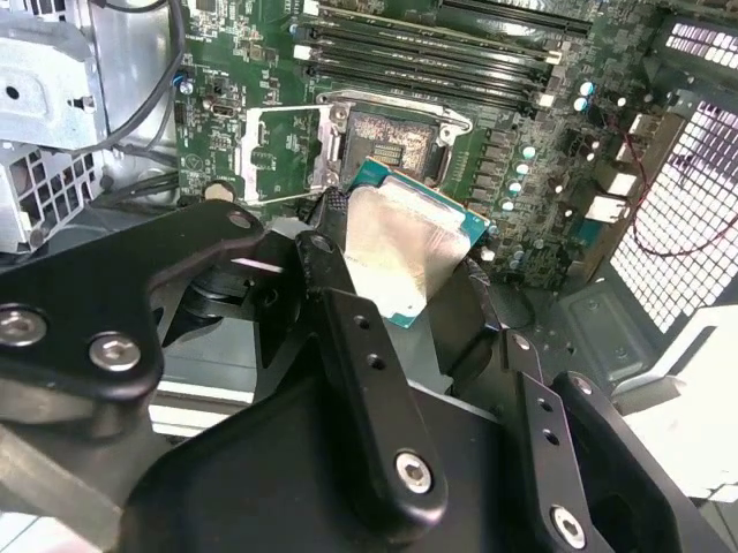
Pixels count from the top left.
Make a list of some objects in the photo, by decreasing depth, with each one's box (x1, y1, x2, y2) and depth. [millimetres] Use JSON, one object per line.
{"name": "black cable", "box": [111, 202, 179, 217], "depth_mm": 355}
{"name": "black cable", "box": [89, 172, 179, 207], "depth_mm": 340}
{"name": "green motherboard", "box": [175, 0, 658, 289], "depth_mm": 293}
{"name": "black cable", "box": [69, 0, 186, 156], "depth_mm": 257}

